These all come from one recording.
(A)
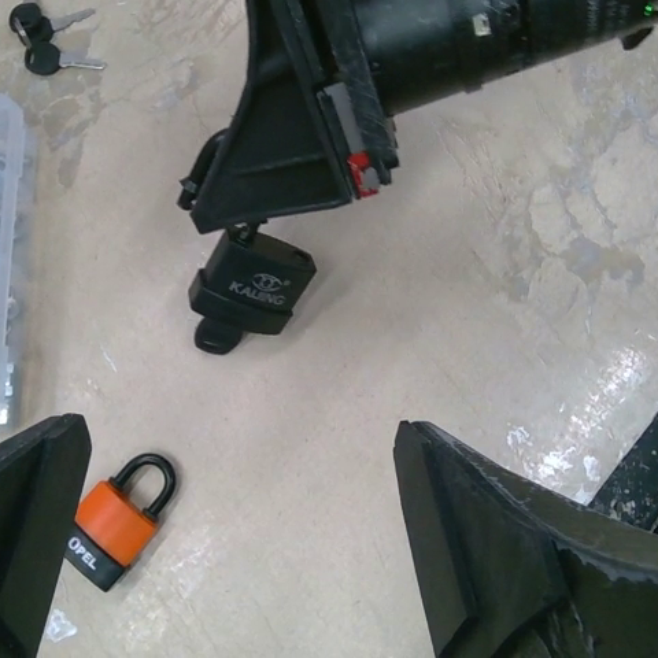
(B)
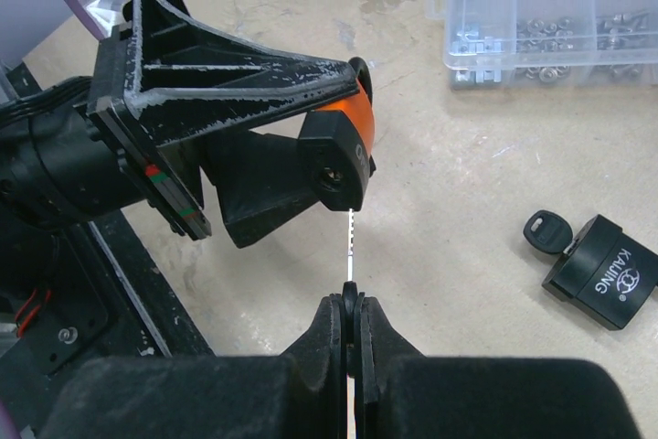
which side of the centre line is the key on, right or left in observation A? Left.
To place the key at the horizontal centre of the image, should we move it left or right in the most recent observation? Left.
